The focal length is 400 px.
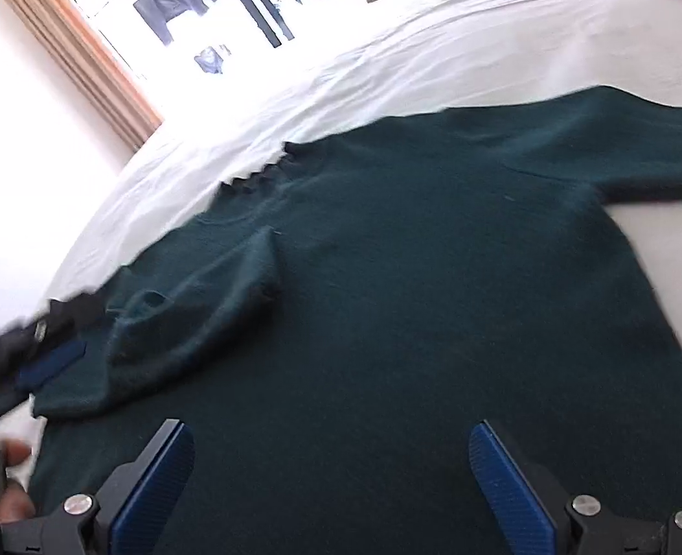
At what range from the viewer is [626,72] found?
0.906 feet

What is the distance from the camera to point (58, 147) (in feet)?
5.350

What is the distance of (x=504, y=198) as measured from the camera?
228 mm

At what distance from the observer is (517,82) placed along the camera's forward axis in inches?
13.32

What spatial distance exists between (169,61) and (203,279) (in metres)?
3.811

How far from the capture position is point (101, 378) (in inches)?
11.40

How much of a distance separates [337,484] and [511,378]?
8.9cm

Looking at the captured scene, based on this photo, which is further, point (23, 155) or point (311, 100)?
point (23, 155)

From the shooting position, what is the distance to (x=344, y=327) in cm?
21.8

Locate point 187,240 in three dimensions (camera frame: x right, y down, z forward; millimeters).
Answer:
(-157, -41, 391)

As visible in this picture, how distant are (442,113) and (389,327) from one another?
216 millimetres

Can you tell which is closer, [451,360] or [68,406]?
[451,360]

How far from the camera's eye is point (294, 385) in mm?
207

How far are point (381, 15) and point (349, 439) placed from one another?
1069 mm

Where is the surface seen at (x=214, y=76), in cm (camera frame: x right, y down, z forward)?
(-118.1, -193.6, 334.4)

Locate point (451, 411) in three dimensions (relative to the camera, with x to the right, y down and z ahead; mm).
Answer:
(48, 57, 161)

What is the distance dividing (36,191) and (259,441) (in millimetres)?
1920

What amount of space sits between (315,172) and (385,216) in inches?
4.42

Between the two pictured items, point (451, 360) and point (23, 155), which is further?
point (23, 155)

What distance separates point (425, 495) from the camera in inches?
5.54

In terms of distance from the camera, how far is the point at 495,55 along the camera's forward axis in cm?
40.5

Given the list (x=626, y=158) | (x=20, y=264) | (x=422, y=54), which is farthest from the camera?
(x=20, y=264)

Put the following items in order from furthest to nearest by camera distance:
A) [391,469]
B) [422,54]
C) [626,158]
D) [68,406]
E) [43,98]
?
[43,98]
[422,54]
[68,406]
[626,158]
[391,469]
